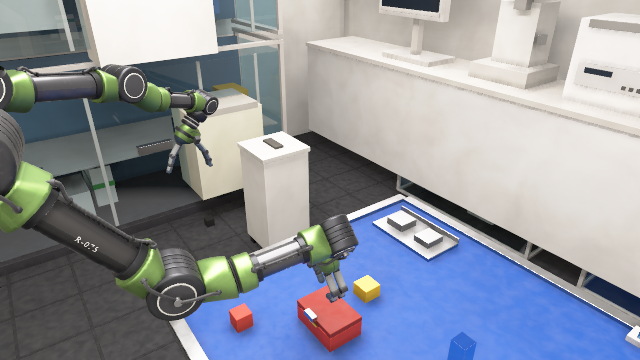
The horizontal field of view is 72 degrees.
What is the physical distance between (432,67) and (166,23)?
72.76 inches

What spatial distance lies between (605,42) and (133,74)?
7.510ft

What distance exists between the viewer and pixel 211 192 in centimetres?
323.7

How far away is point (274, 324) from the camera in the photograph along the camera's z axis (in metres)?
1.266

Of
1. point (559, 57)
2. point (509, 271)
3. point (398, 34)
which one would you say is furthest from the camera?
point (398, 34)

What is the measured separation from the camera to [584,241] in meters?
2.488

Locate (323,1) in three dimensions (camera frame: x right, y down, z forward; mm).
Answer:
(36, -1835, 4511)

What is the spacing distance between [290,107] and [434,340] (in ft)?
12.506

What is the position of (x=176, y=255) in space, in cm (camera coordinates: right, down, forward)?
(-26.5, 13.9, 81.1)

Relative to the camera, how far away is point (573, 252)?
2560 millimetres

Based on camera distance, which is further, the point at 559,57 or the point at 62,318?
the point at 559,57

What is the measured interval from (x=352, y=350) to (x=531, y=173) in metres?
1.945

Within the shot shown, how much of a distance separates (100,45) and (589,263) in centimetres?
305.0

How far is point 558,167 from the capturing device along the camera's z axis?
2494 millimetres

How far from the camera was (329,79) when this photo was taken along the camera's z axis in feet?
13.265

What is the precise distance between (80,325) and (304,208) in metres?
1.460

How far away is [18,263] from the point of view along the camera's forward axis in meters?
2.838

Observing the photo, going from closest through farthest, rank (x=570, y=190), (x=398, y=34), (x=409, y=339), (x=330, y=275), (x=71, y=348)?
(x=330, y=275) < (x=409, y=339) < (x=71, y=348) < (x=570, y=190) < (x=398, y=34)

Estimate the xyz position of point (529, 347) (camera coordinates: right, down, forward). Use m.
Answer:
(0.567, 0.454, 1.189)

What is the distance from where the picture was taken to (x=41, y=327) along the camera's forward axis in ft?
7.952

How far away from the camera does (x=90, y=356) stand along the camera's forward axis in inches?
88.50

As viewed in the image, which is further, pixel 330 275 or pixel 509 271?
pixel 509 271

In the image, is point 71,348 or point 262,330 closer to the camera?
point 262,330
